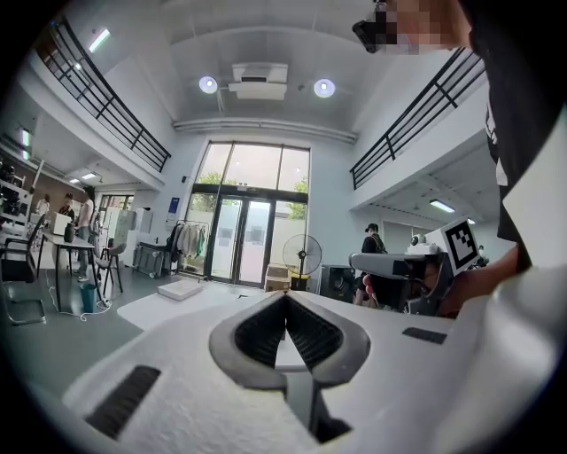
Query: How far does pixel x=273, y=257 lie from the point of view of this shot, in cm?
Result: Pixel x=273, y=257 sits about 361.5 cm away.
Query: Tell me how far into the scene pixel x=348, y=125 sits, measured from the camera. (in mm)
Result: 3833 mm from the camera.
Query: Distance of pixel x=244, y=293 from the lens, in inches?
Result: It's about 113.5 in away.
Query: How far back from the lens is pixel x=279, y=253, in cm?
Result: Looks like 365.0 cm.
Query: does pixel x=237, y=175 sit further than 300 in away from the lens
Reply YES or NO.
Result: NO.
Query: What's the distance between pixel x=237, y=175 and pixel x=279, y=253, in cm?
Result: The distance is about 273.8 cm.
